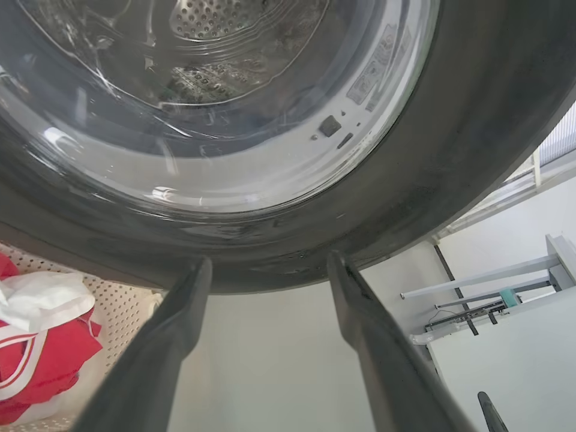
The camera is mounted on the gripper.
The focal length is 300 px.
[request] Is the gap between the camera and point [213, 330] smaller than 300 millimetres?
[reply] no
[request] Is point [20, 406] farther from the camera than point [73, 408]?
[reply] no
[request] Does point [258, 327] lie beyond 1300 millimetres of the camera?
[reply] no
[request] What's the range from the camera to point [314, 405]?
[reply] Relative to the camera, point [314, 405] sits at a depth of 724 millimetres.
